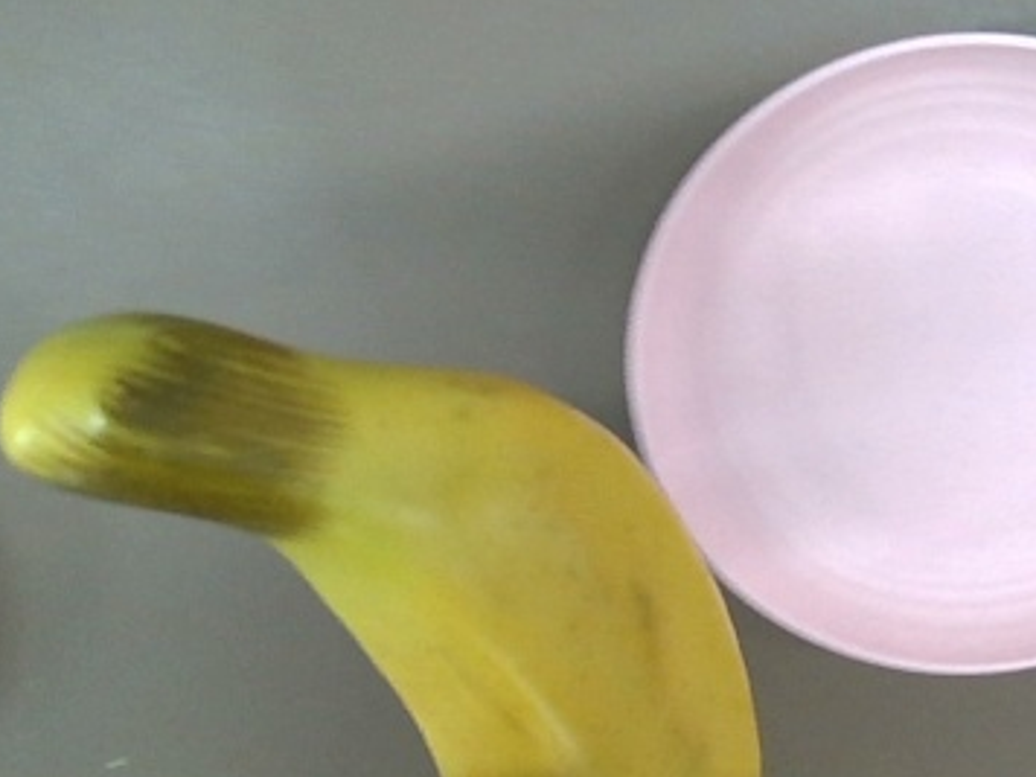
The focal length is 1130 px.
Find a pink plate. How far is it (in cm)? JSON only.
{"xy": [970, 353], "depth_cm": 34.3}
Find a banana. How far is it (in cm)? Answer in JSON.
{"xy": [490, 542], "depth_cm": 13.0}
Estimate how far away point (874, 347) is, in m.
0.349
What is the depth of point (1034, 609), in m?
0.362
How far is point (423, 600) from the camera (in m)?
0.131
